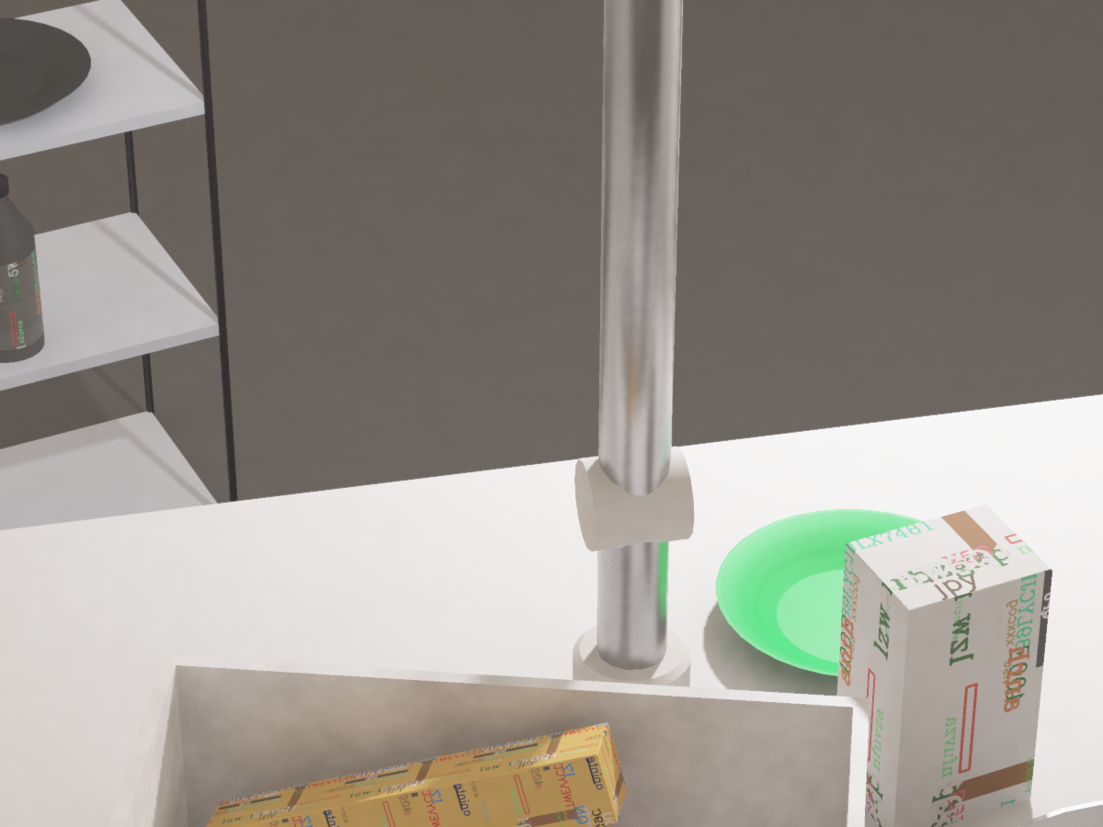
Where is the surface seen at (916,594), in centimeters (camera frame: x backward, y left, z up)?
(-182.8, -19.5, -9.7)

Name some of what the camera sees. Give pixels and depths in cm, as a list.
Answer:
- box (945, 665): 184.9 cm

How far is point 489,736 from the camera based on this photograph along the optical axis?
6.068 ft

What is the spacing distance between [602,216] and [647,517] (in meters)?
0.186

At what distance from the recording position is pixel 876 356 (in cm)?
392.5

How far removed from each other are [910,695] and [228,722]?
1.212ft

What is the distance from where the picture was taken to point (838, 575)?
6.916 feet

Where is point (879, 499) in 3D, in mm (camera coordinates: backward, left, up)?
(-2184, -208, -55)

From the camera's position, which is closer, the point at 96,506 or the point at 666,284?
the point at 666,284

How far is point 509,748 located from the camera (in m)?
1.819

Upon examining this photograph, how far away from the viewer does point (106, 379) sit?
388.9 cm

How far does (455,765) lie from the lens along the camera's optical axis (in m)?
1.816

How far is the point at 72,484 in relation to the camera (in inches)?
145.26

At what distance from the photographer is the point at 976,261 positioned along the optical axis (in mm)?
4102

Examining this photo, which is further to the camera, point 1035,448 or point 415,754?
point 1035,448

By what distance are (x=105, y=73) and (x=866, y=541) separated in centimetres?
168.9

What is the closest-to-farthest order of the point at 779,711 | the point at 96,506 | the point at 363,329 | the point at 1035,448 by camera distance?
the point at 779,711 → the point at 1035,448 → the point at 96,506 → the point at 363,329

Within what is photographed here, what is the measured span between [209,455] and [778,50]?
1171mm
